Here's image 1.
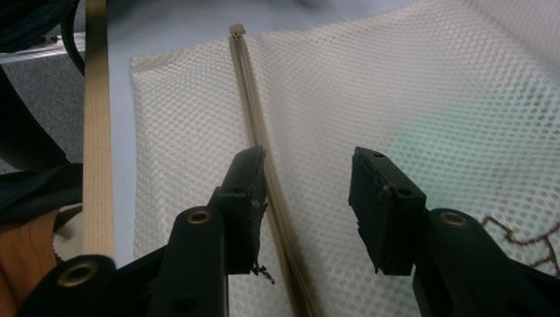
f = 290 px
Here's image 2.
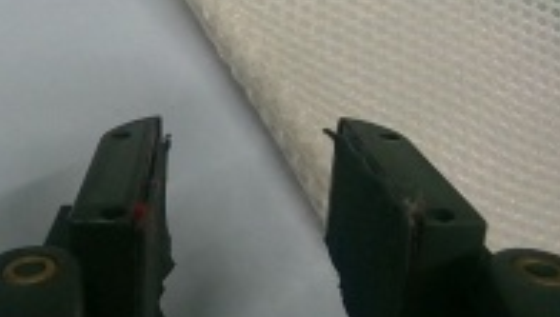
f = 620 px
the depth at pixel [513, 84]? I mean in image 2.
The camera is 6.6in from pixel [513, 84].

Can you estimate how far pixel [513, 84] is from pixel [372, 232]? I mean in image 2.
Approximately 3.8in.

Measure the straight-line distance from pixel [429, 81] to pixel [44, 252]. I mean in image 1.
It comes to 11.6in.

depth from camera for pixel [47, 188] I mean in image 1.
9.9in, roughly.

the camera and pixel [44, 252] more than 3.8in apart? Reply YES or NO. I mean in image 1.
YES

